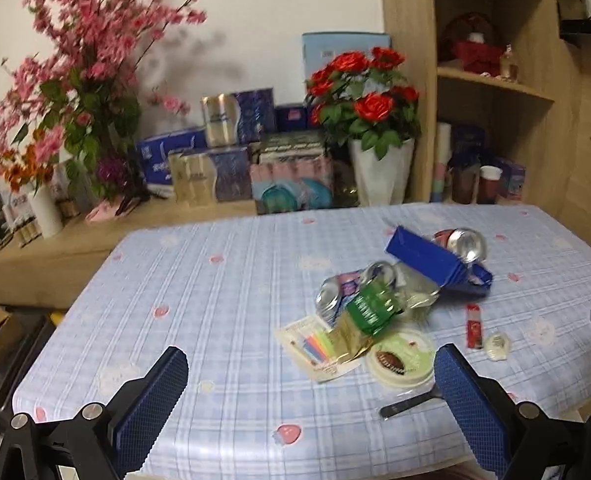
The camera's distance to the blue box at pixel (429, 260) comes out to 0.361 m.
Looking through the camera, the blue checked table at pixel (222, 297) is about 0.472 m away.
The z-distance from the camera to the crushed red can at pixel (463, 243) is 0.416 m.
